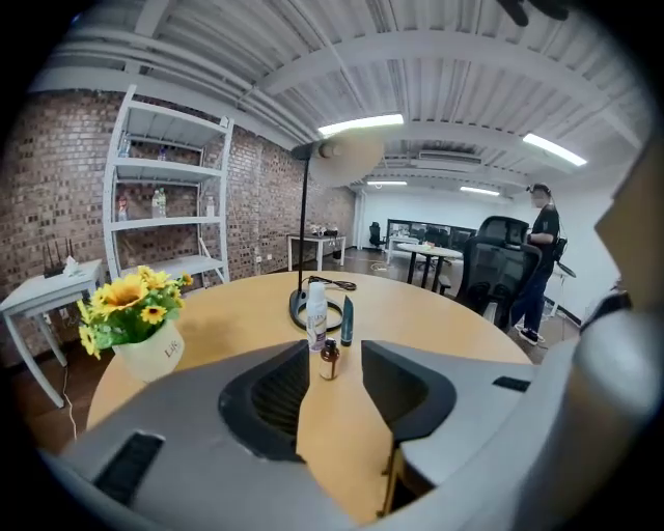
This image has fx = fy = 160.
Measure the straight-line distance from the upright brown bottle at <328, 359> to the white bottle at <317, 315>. 0.08 m
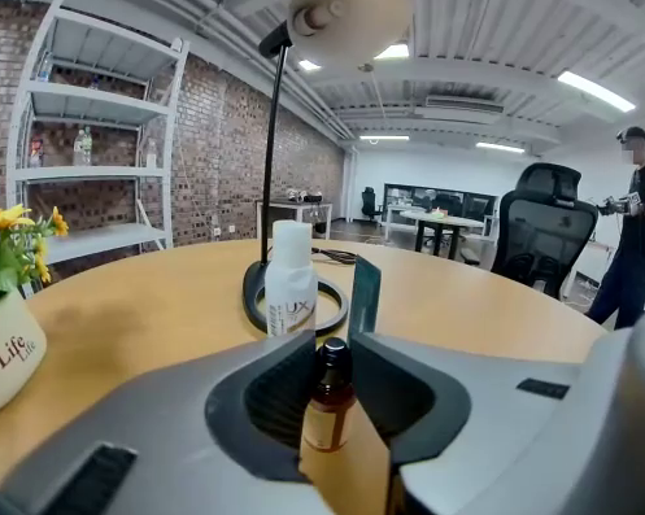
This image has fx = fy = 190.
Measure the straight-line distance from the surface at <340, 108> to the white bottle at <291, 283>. 4.90 m
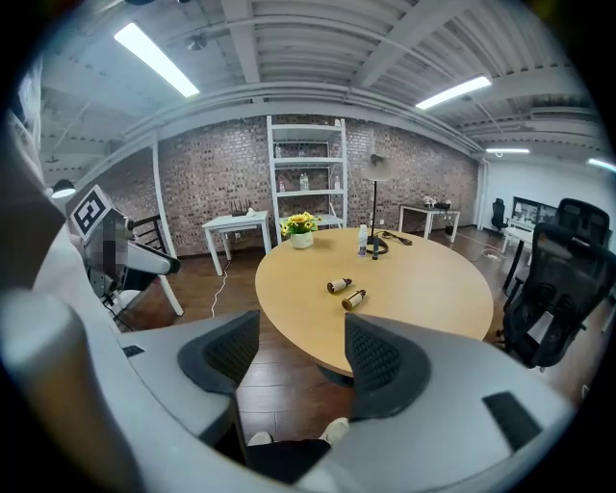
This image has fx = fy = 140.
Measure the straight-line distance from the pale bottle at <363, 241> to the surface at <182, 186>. 3.04 m
